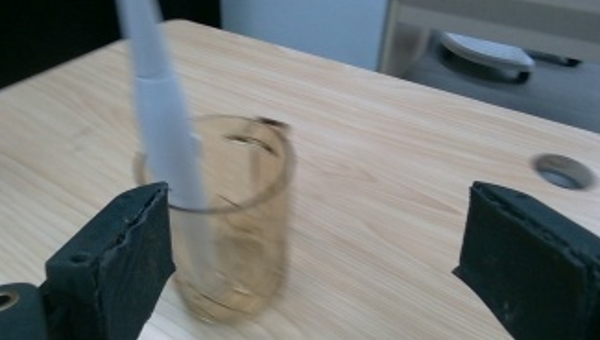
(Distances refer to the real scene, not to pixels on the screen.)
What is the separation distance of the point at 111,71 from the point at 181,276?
0.358 meters

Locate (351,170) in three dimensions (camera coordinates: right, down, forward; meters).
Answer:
(0.044, 0.001, 0.351)

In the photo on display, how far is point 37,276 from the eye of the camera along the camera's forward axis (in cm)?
25.5

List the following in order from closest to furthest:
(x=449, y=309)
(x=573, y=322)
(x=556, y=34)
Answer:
(x=573, y=322) < (x=449, y=309) < (x=556, y=34)

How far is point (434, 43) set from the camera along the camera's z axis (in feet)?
6.752

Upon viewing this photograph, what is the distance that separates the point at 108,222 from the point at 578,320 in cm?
8.3

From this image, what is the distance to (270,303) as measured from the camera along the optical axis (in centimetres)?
24.5

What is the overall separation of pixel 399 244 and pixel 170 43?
0.425 meters

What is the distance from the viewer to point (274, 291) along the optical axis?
240mm

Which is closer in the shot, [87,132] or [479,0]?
[87,132]

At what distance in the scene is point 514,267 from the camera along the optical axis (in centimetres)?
8.0

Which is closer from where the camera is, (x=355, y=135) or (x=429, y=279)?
(x=429, y=279)

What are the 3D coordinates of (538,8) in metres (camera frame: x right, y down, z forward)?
(0.693, -0.470, 1.207)

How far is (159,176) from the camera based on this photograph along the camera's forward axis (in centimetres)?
18.2

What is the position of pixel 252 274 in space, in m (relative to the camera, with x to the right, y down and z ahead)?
(-0.026, 0.056, 0.213)

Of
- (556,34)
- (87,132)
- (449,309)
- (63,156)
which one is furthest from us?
(556,34)

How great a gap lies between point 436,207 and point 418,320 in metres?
0.104

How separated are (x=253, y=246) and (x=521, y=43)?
1.365 metres

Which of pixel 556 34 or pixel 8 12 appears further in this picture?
pixel 556 34

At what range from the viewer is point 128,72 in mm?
476

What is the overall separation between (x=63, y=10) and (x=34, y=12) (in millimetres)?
92

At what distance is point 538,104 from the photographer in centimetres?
165.7

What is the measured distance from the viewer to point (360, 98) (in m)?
0.447
